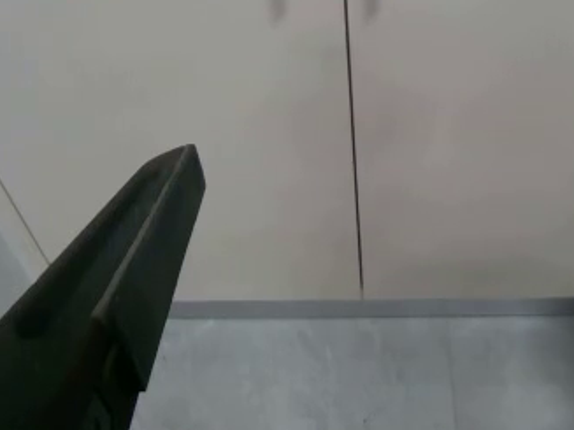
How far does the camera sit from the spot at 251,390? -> 78.8 cm or so.
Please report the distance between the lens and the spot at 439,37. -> The depth is 48.9 cm.
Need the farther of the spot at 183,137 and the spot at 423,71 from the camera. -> I'd go with the spot at 183,137.
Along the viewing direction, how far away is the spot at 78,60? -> The spot at 78,60 sits about 54.3 cm away.
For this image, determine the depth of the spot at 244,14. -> Its depth is about 49.5 cm.
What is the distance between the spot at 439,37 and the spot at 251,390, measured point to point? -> approx 52.3 cm
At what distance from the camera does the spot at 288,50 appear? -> Roughly 51.3 cm from the viewpoint.
